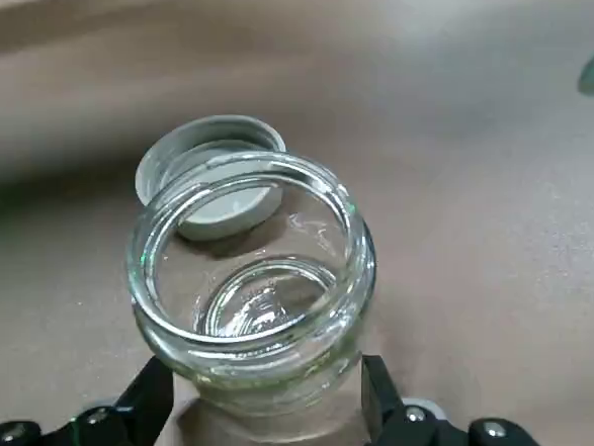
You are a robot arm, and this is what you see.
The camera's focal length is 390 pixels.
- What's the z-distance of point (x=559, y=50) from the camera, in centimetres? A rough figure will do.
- 28 centimetres.
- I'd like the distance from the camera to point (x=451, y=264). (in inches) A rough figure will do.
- 7 inches.
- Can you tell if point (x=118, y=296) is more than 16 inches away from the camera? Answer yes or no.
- No.
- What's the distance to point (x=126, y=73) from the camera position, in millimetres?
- 332 millimetres.
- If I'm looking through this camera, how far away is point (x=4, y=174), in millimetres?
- 268 millimetres.
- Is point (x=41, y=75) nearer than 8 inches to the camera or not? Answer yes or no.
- No.
